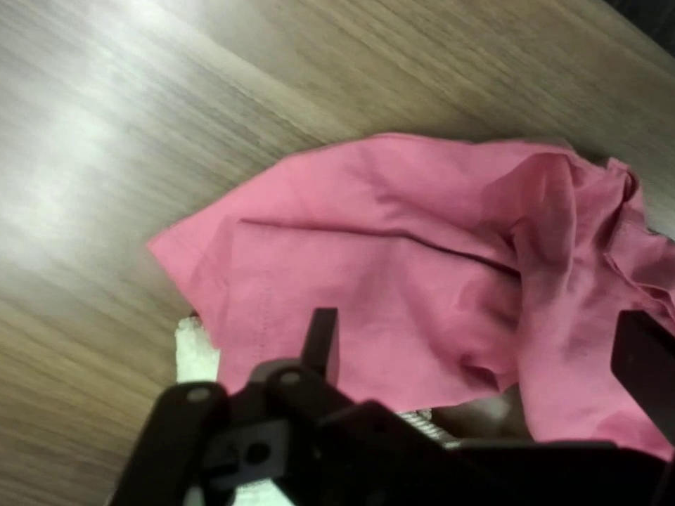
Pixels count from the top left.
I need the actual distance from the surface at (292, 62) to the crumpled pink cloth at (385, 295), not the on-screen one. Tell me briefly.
Just about 4.3 inches.
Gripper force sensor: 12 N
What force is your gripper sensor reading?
It reads 12 N.
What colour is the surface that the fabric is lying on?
The surface is brown, with a wood grain.
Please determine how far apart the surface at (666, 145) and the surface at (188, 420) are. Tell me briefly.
roughly 9.9 inches
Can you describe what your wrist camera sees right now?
A crumpled pink cloth lies on a brown wood-grain surface, with something whitish partly showing from beneath it. My dark gripper fingers reach in from the bottom and right of the view, and light reflects off the surface at the upper left.
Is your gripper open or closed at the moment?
My gripper is open, with its fingers spread apart.
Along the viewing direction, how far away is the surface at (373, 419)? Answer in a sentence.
It's roughly 3.6 inches from the lens.
